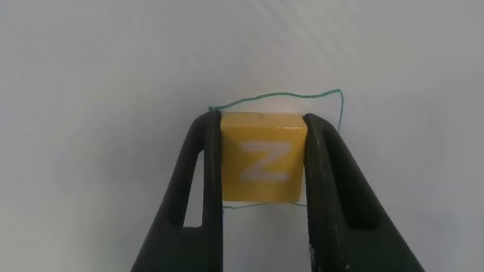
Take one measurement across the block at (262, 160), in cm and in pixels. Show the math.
Real size ≈ 3.3 cm
Edge pixels: (262, 201), (264, 114)
Apparent size = √((264 - 262)² + (201 - 114)²) = 87 px
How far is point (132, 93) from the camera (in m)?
0.116
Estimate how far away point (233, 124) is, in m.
0.112
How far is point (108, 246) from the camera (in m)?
0.142
